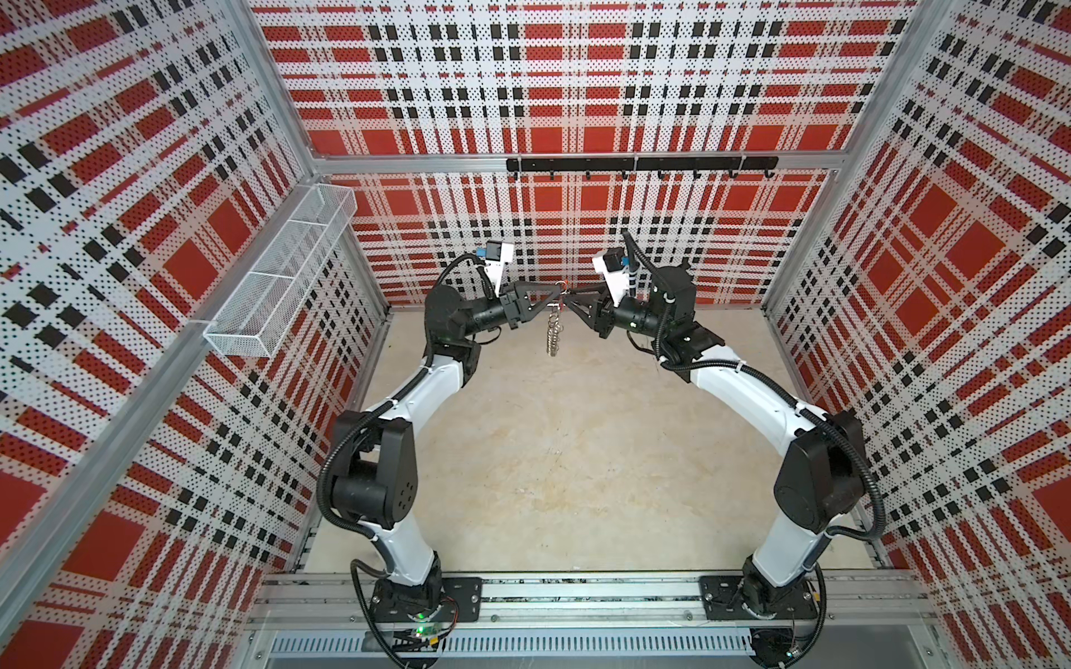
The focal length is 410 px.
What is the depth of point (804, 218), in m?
1.053
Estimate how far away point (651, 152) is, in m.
0.924
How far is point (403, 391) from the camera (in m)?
0.547
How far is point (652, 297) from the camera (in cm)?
64.4
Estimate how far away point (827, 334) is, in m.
1.024
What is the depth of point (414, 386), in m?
0.572
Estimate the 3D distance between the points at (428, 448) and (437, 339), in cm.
36.2
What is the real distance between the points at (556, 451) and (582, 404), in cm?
14.5
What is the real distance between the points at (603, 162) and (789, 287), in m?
0.675
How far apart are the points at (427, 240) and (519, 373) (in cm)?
44.3
